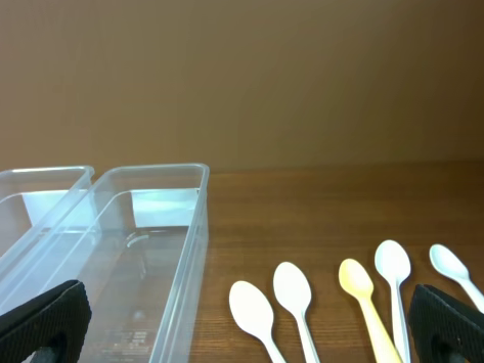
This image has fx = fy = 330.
Q1. Would a rule saying the gripper must be to the left of the yellow plastic spoon at <355, 280>, in the camera's view, be satisfied?
A1. yes

Q2. Should an alarm that triggers when the yellow plastic spoon at <355, 280> is left of the gripper in the camera view stay silent?
A2. yes

